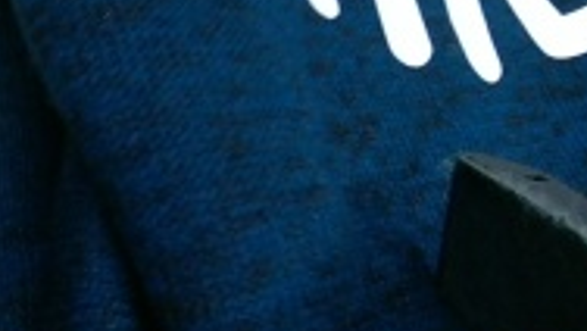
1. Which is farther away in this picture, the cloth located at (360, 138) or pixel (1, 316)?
cloth located at (360, 138)
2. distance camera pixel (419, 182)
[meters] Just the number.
0.114
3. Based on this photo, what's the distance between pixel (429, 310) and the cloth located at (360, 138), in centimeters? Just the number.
3.1
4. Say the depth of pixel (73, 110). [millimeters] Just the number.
81
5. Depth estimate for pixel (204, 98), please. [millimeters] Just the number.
88
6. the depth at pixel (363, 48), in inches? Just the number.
4.7
